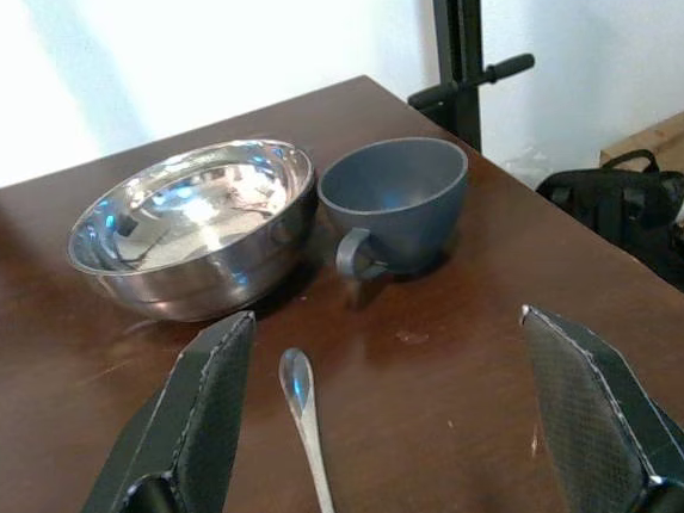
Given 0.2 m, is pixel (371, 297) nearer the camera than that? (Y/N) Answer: N
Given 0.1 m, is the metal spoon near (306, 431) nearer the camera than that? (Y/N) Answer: N
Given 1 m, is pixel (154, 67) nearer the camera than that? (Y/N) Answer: Y
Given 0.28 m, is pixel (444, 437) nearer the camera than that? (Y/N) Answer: Y
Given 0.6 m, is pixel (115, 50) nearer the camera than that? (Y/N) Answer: N
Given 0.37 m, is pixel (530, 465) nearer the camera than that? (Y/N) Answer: Y
